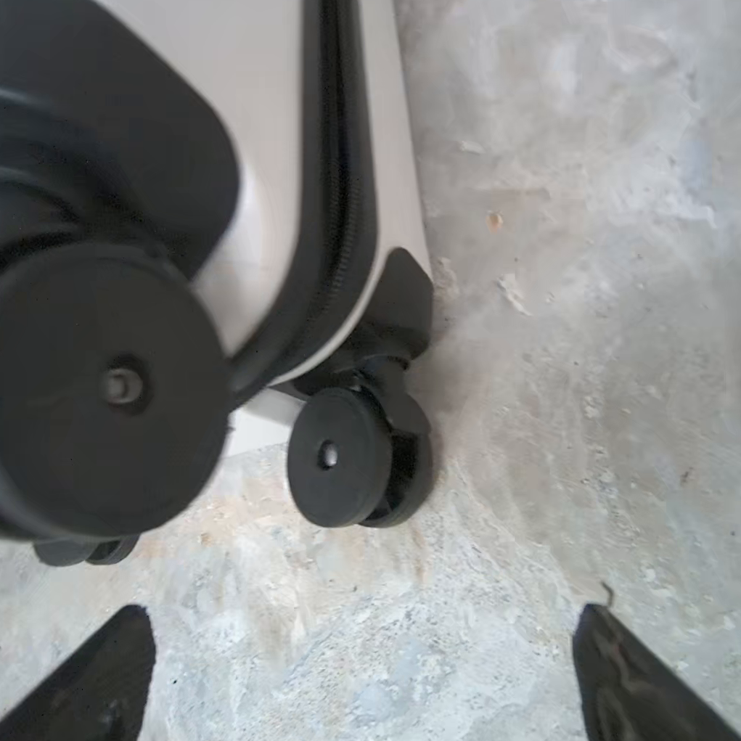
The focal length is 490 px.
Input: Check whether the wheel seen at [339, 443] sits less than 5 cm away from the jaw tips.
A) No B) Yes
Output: A
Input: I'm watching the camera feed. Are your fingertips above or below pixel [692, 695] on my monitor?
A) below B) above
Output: B
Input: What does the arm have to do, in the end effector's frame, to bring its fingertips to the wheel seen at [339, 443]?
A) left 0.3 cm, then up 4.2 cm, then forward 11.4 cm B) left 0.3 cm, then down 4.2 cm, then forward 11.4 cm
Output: B
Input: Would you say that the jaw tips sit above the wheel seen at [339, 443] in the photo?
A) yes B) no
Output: B
